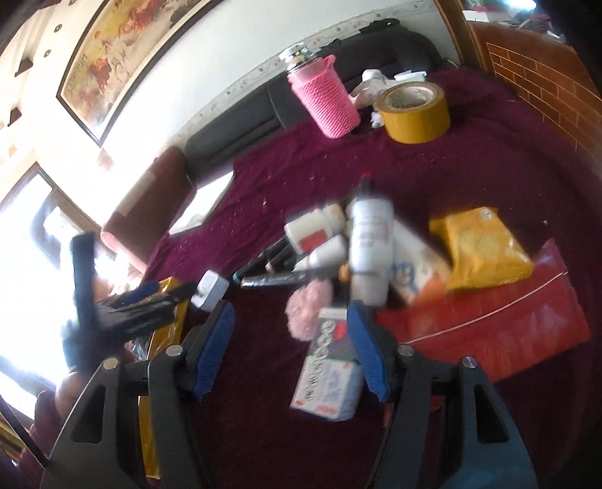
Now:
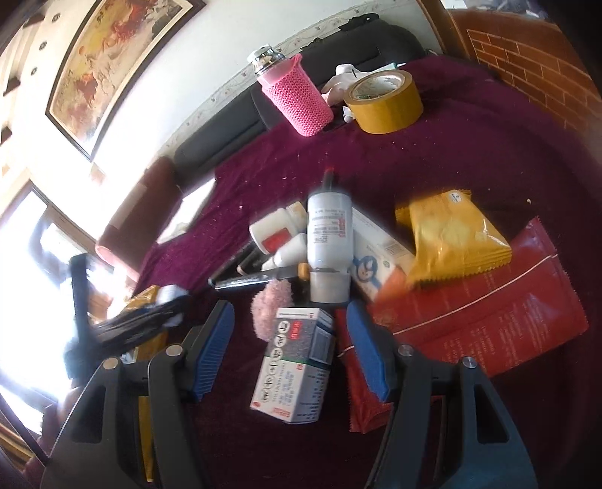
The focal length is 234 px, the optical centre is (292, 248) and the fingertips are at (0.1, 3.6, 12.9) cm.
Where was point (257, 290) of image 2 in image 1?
[292, 289]
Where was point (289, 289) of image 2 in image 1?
[332, 289]
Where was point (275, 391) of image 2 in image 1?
[320, 390]
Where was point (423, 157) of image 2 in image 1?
[452, 171]
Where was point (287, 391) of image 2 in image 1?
[334, 389]
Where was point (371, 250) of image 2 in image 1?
[409, 256]
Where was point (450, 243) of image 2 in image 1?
[484, 256]
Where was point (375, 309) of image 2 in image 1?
[412, 312]
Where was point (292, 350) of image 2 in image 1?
[338, 350]
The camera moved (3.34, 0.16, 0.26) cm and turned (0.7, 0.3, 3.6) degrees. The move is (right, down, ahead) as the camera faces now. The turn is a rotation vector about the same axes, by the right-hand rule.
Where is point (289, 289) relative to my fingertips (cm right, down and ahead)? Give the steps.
In image 1: (332, 289)
Lens distortion: small
Without the rotation = (332, 289) rotated by (-0.7, -0.3, -3.6) degrees = (333, 289)
Parallax in x = 333 - 289 = 44 px
Pixels from centre = 333 - 292 = 41 px
Depth = (focal length · move right - pixels from centre · move ahead) / parallax = (234 · 3.34 - 41 · 0.26) / 44 = (781.56 - 10.66) / 44 = 770.9 / 44 = 17.5 cm
Right of the camera = (x - centre x) · depth / focal length = (289 - 292) · 17.5 / 234 = -0.2 cm
Down from the camera = (y - centre y) · depth / focal length = (289 - 248) · 17.5 / 234 = 3.1 cm
Offset = (right, down, depth) - fingertips = (-0.2, 3.1, 17.5) - (0.1, 3.6, 12.9) = (-0.3, -0.5, 4.6) cm
Would closing now pinch that exact spot? no
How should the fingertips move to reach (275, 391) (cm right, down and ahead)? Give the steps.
In image 1: (320, 390)
Lens distortion: too large to triangulate
Depth by eye ≈ 12.5 cm
Right of the camera ≈ -1.1 cm
Down from the camera ≈ 8.9 cm
Offset = (right, down, depth) - fingertips = (-1.1, 8.9, 12.5) - (0.1, 3.6, 12.9) = (-1.2, 5.3, -0.4) cm
Would closing now pinch that exact spot? no
